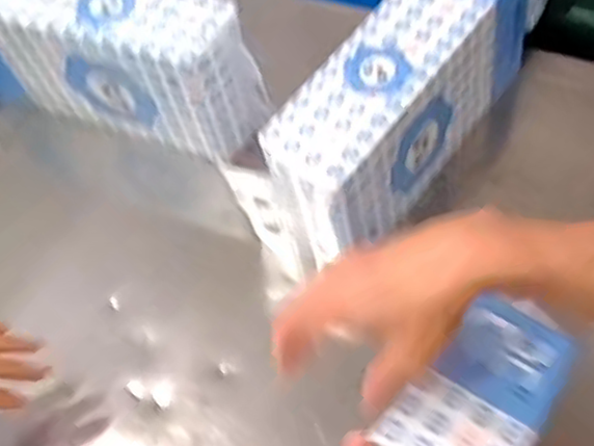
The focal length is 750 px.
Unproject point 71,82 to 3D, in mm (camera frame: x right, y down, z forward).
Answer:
(-238, -149, 835)

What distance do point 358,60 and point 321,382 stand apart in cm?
29.8

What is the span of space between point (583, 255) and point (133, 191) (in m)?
0.703

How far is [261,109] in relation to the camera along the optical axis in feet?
2.648

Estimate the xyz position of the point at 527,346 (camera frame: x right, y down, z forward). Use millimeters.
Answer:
(162, 87, 513)

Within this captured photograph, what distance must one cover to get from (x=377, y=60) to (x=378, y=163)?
97 millimetres

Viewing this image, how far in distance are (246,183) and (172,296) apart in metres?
0.381

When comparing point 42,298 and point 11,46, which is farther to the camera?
point 42,298

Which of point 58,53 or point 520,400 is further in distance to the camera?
point 58,53

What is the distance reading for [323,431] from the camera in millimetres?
690

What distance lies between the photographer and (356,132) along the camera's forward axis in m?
0.637

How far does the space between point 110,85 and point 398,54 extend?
1.018ft

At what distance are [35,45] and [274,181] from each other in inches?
12.07

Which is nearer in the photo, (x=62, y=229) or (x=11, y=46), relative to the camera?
(x=11, y=46)

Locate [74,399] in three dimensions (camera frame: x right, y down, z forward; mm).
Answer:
(-203, 163, 719)

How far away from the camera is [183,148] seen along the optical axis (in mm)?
849

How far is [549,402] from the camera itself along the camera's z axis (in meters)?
0.493

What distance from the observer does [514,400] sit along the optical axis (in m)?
0.493

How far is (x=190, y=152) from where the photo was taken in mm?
851

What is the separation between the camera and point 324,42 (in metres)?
1.051

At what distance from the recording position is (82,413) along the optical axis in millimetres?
708

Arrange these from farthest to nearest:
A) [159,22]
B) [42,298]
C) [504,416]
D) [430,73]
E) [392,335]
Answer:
[42,298] > [159,22] > [430,73] > [504,416] > [392,335]

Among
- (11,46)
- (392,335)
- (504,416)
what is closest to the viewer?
(392,335)
